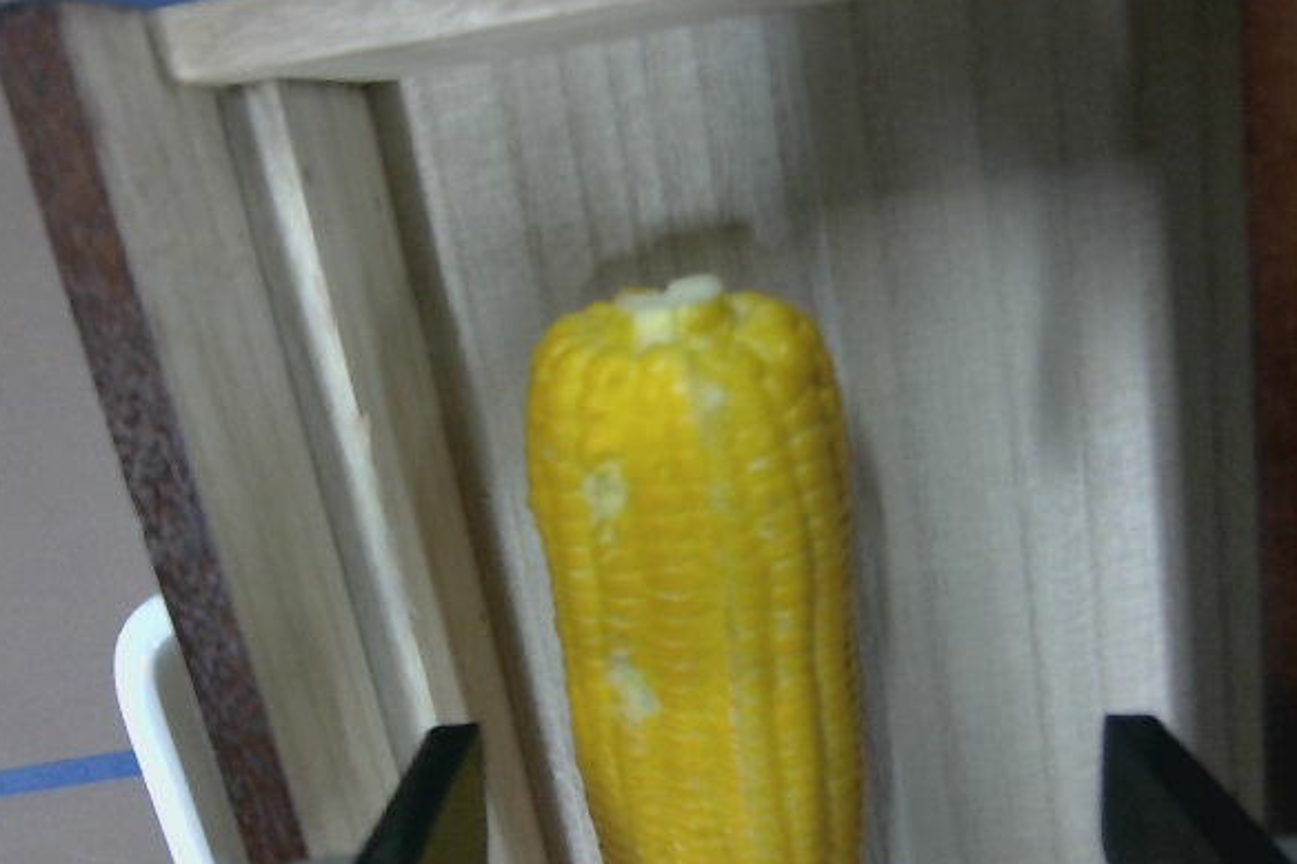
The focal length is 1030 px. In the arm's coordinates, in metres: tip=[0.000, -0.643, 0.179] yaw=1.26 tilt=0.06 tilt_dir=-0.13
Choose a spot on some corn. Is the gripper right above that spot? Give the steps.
Corn: pixel (687, 449)
Where the gripper would land: (785, 744)
Offset right in the image: about -0.014 m
Offset up in the image: about 0.050 m
Image right, in the arm's axes = (cos(yaw), sin(yaw)) = (cos(1.26), sin(1.26)) = (0.306, 0.952)
Image up, in the arm's axes = (-sin(yaw), cos(yaw)) = (-0.952, 0.306)
Move = offset right * image right + offset up * image up = -0.014 * (0.306, 0.952) + 0.050 * (-0.952, 0.306) = (-0.052, 0.002) m
Target = tip + move = (0.000, -0.643) + (-0.052, 0.002) = (-0.052, -0.641) m
Distance to move = sqrt((-0.052)^2 + 0.002^2) = 0.052 m
Lined up (within 0.02 m)? 0.052 >= 0.02, so no
